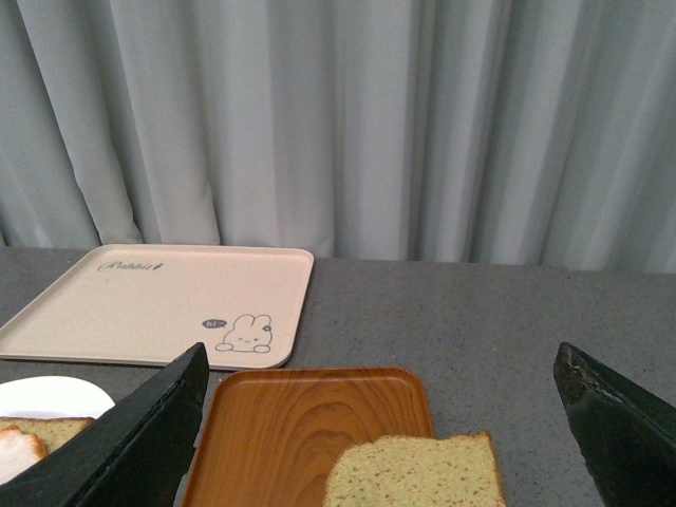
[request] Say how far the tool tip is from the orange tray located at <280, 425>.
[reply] 13.8 inches
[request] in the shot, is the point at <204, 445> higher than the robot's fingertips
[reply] no
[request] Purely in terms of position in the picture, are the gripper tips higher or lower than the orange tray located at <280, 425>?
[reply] higher
